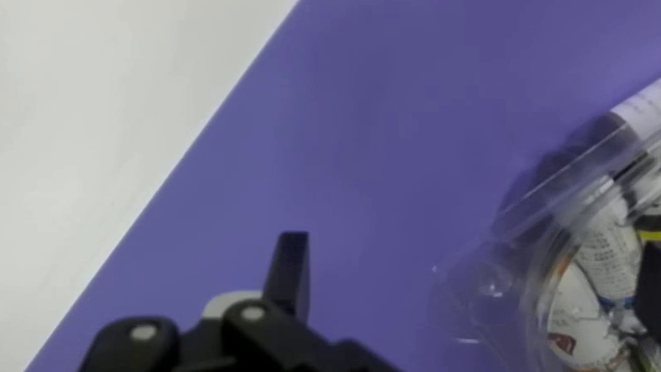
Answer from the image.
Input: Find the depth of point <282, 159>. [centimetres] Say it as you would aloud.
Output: twenty-two centimetres
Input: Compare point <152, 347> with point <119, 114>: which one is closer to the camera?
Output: point <152, 347>
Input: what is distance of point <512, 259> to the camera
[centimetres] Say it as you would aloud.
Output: twenty-four centimetres
